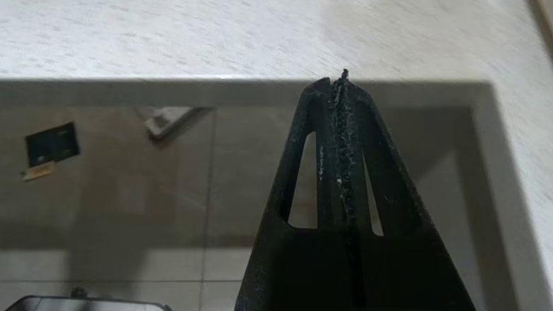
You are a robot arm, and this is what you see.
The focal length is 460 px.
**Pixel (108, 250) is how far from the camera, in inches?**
Roughly 44.3 inches from the viewpoint.

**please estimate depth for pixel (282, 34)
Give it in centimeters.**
It's 32.8 centimeters away.

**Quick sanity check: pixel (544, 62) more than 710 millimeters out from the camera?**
no

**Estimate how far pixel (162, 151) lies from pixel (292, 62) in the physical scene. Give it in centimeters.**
That's roughly 97.5 centimeters.

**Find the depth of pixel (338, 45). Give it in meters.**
Maybe 0.325 meters.

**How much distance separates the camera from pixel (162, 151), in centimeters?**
Roughly 123.9 centimeters from the viewpoint.

